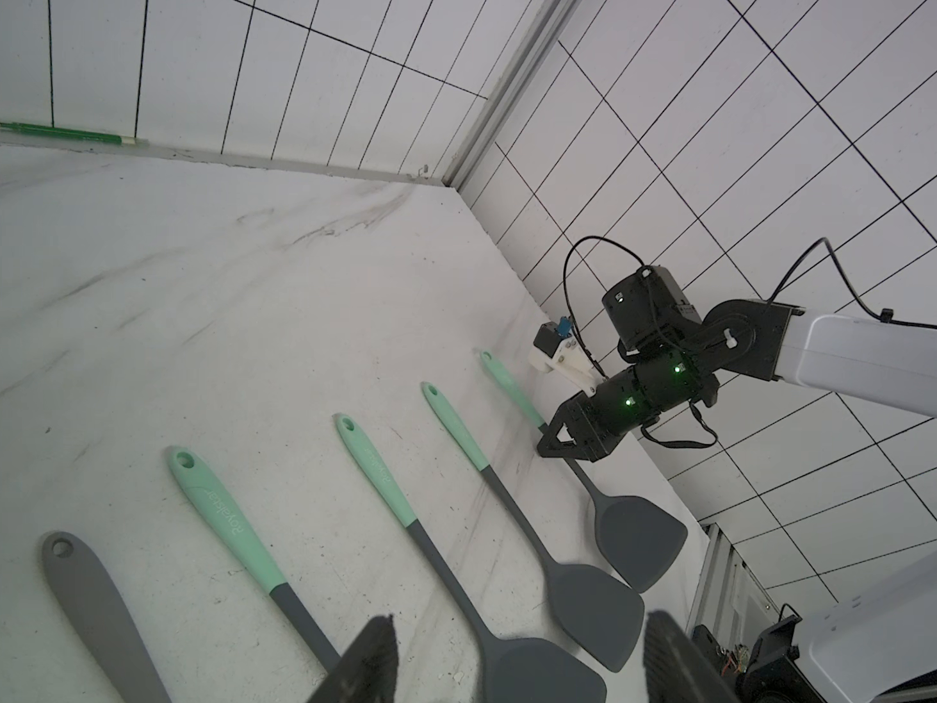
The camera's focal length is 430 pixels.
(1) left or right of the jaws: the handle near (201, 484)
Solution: left
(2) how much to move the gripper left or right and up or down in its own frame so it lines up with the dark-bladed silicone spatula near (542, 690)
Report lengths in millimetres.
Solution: right: 22 millimetres and down: 278 millimetres
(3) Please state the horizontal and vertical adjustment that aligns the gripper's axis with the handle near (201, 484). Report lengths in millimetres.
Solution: left: 205 millimetres and down: 92 millimetres
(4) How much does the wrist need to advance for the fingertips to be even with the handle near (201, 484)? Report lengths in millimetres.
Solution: about 161 millimetres
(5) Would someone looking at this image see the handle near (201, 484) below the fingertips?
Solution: no
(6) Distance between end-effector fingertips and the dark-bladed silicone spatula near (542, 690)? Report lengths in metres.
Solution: about 0.315 metres
